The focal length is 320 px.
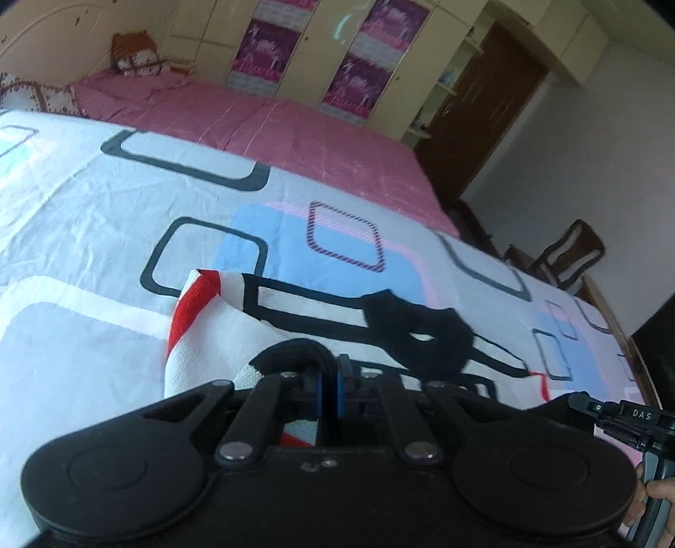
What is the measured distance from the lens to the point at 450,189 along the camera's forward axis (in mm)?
3201

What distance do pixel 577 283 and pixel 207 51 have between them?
10.342 ft

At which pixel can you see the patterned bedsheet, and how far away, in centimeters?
(85, 210), 23.9 centimeters

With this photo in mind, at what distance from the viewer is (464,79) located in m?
2.273

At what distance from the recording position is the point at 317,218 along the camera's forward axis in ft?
1.312

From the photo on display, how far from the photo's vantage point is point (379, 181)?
48.15 inches

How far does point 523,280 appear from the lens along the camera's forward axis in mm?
608

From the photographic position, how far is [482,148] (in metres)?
2.822

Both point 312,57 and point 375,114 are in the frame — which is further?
point 375,114

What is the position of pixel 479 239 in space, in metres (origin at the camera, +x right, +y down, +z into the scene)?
(1.454, -0.447, 2.812)

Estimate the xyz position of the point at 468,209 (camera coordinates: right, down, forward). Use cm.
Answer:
(151.4, -82.8, 314.3)

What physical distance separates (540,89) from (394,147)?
2241 millimetres

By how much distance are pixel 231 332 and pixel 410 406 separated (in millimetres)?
169

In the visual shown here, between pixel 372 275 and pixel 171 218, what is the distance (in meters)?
0.235

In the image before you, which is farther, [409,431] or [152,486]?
[409,431]

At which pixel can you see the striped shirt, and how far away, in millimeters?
(261,333), 233 millimeters

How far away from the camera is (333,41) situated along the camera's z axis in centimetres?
173.0

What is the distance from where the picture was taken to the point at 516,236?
2496 mm

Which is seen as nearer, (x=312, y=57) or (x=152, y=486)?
(x=152, y=486)
